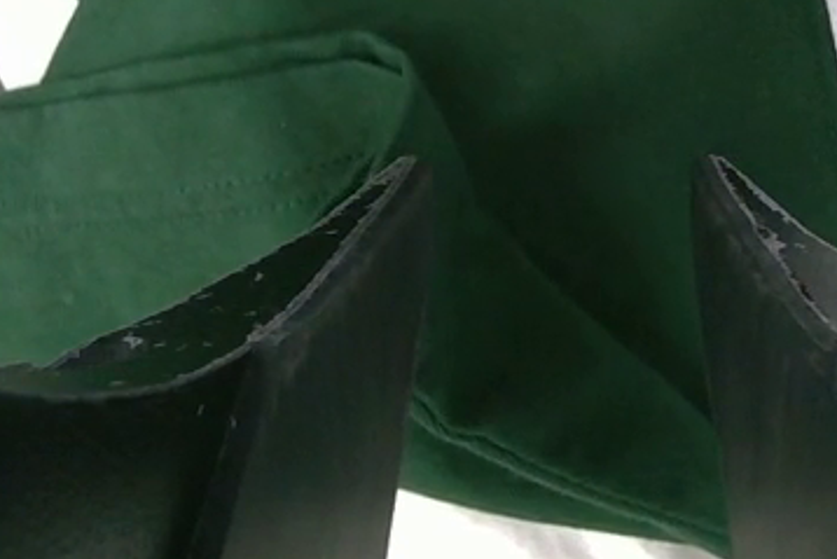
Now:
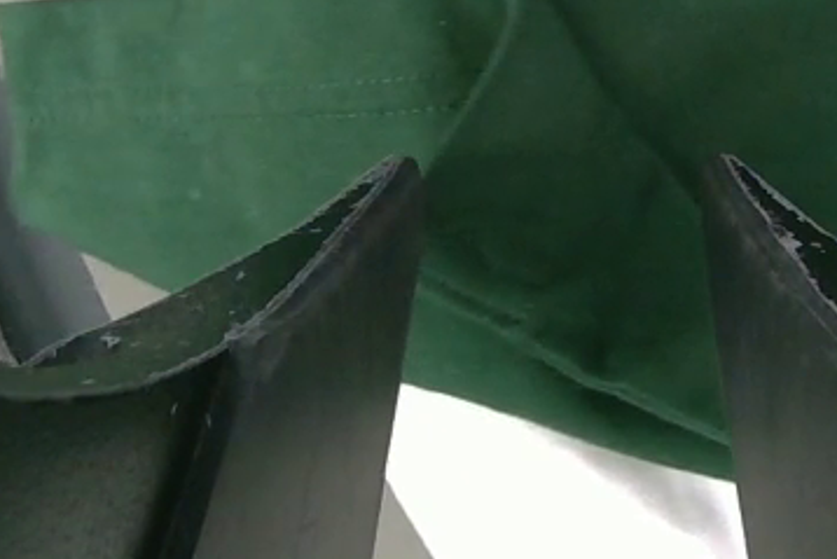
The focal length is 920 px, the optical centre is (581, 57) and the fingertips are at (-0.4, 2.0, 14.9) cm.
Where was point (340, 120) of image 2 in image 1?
[197, 222]
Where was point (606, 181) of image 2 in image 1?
[456, 259]
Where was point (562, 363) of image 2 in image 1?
[430, 418]
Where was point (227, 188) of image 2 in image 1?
[98, 291]
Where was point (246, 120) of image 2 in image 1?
[110, 226]
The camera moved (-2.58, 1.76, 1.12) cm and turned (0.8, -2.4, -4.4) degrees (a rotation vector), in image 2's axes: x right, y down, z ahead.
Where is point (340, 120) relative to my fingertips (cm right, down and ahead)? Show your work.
In image 1: (197, 222)
Lens distortion: small
Without the rotation = (197, 222) rotated by (-0.8, 2.4, 4.4) degrees = (229, 204)
Shift in x = 229 - 340 = -111 px
Pixels from centre = 229 - 581 = -352 px
Depth = (focal length · move right - pixels from centre · move ahead) / shift = (920 · (-2.58) - (-352) · 1.12) / (-111) = (-2373.6 - (-394.24)) / (-111) = -1979.36 / (-111) = 17.8 cm
Right of the camera = (x - centre x) · depth / focal length = (340 - 581) · 17.8 / 920 = -4.7 cm
Down from the camera = (y - centre y) · depth / focal length = (120 - 57) · 17.8 / 920 = 1.2 cm
Offset = (right, down, depth) - fingertips = (-4.7, 1.2, 17.8) - (-0.4, 2.0, 14.9) = (-4.3, -0.8, 2.9) cm
Is that point where the fingertips would close? no
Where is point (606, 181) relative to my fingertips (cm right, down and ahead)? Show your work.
In image 1: (456, 259)
Lens distortion: small
Without the rotation = (456, 259) rotated by (-0.8, 2.4, 4.4) degrees = (479, 263)
Shift in x = 479 - 606 = -127 px
Pixels from centre = 479 - 581 = -102 px
Depth = (focal length · move right - pixels from centre · move ahead) / shift = (920 · (-2.58) - (-102) · 1.12) / (-127) = (-2373.6 - (-114.24)) / (-127) = -2259.36 / (-127) = 17.8 cm
Right of the camera = (x - centre x) · depth / focal length = (606 - 581) · 17.8 / 920 = 0.5 cm
Down from the camera = (y - centre y) · depth / focal length = (181 - 57) · 17.8 / 920 = 2.4 cm
Offset = (right, down, depth) - fingertips = (0.5, 2.4, 17.8) - (-0.4, 2.0, 14.9) = (0.9, 0.4, 2.9) cm
Is that point where the fingertips would close? no
